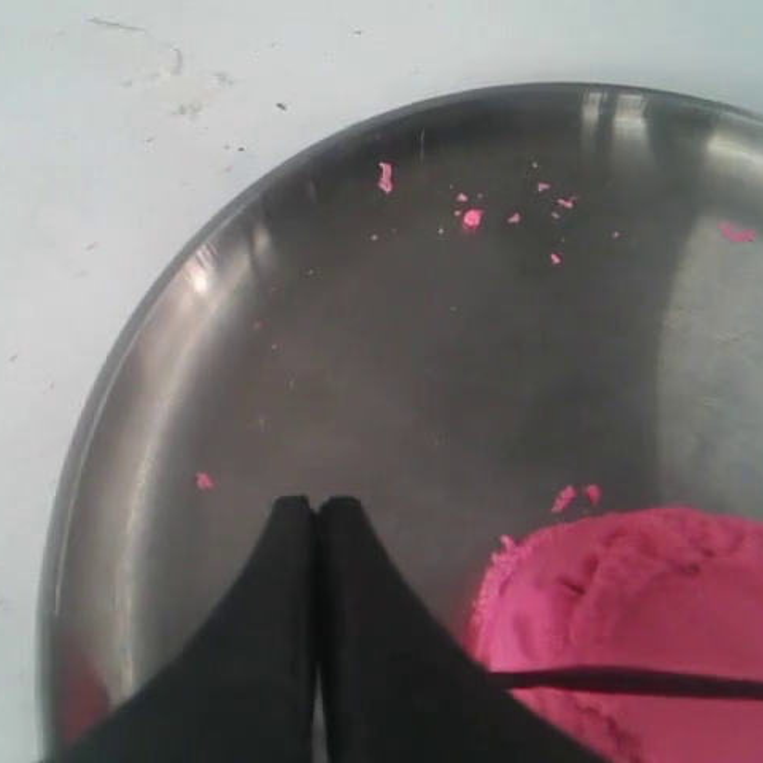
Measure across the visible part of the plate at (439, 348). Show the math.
True size: about 12.2 cm
Opposite edges: (346, 130), (472, 593)
Apparent size = sqrt((472 - 346)^2 + (593 - 130)^2) = 480 px
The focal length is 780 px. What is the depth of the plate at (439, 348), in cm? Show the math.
Depth = focal length * true size / apparent size = 780 * 12.2 / 480 = 19.8 cm
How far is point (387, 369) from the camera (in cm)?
19.2
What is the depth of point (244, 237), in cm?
19.6
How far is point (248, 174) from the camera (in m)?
0.219
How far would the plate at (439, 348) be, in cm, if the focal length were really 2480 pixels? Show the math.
Depth = focal length * true size / apparent size = 2480 * 12.2 / 480 = 63.0 cm
